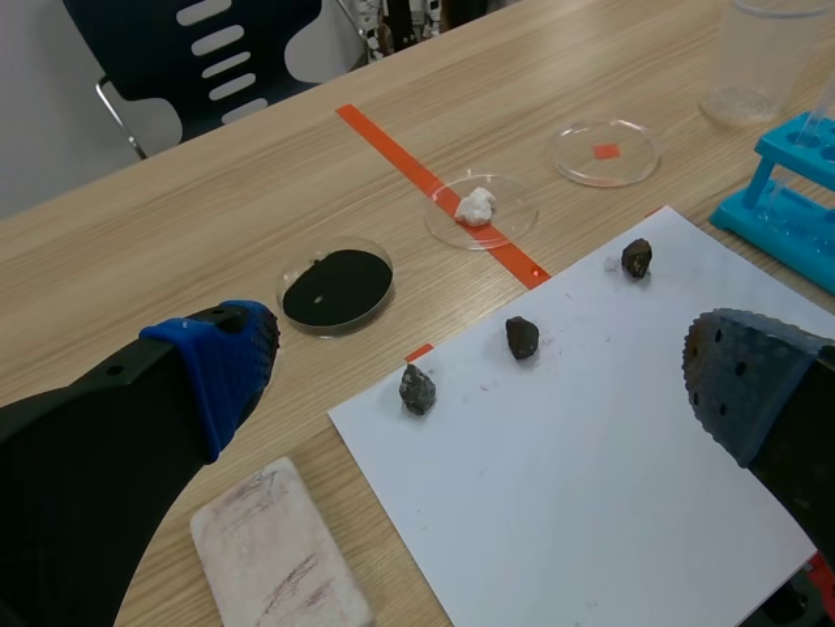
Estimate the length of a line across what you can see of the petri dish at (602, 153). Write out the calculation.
Real span ~ 9.2 cm
Edges: (551, 155), (659, 151)
Span in the image = sqrt((659 - 551)**2 + (155 - 151)**2) = 108 px
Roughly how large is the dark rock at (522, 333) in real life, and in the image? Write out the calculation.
Real span ~ 2.7 cm
Edges: (520, 316), (526, 358)
Span in the image = sqrt((526 - 520)**2 + (358 - 316)**2) = 42 px
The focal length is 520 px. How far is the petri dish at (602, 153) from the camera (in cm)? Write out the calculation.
Depth = focal length * real span / span in the image = 520 * 9.2 / 108 = 44.3 cm
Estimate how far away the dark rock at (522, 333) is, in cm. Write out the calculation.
Depth = focal length * real span / span in the image = 520 * 2.7 / 42 = 33.4 cm
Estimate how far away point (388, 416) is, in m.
0.31
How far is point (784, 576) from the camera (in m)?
0.24
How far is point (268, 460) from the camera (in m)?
0.31
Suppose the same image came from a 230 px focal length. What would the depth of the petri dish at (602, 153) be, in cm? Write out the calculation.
Depth = focal length * real span / span in the image = 230 * 9.2 / 108 = 19.6 cm
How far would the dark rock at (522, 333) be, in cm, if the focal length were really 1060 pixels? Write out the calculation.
Depth = focal length * real span / span in the image = 1060 * 2.7 / 42 = 68.1 cm
